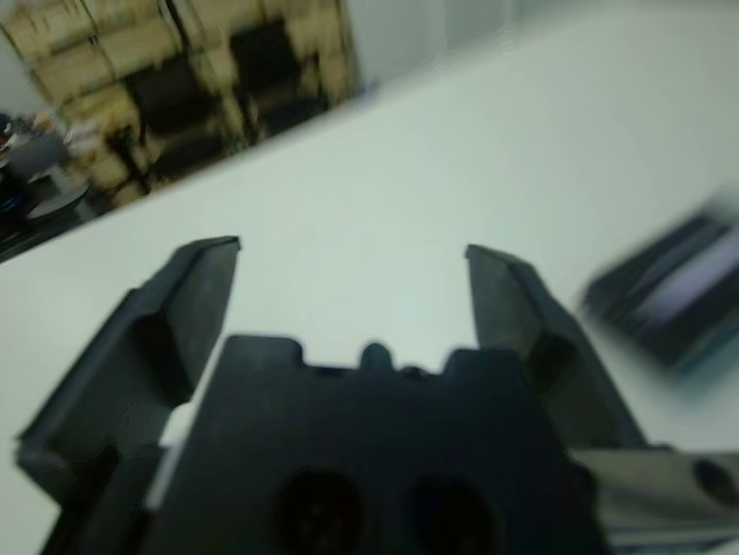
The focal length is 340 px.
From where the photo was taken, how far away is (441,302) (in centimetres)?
22.8

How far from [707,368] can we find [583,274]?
3.00 inches

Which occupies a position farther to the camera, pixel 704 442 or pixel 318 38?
pixel 318 38

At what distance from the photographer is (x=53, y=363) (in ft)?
0.97

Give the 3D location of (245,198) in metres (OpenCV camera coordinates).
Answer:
(-0.138, -0.105, 0.439)

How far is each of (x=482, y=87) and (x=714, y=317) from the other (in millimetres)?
435

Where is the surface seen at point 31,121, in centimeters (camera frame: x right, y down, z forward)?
(-214.1, -105.3, 220.3)

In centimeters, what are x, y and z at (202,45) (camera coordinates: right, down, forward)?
(-92.1, -143.9, 207.6)

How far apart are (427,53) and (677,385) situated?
9.575 feet

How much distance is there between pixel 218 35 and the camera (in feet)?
6.80

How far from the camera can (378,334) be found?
0.22 m

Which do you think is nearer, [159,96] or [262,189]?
[262,189]

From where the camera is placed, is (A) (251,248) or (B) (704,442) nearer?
(B) (704,442)

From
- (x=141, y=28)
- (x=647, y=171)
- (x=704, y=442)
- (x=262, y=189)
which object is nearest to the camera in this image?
(x=704, y=442)

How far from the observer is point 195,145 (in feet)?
6.80

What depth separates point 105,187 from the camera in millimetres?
2283

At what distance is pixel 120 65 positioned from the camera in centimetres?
201.0

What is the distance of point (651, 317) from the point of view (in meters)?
0.16

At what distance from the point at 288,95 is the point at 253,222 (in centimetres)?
207.0

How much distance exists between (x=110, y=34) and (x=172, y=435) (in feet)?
8.58

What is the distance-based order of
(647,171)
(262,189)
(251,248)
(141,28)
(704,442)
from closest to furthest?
(704,442), (647,171), (251,248), (262,189), (141,28)

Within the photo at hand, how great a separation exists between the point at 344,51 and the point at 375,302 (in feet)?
8.76

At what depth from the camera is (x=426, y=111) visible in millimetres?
471
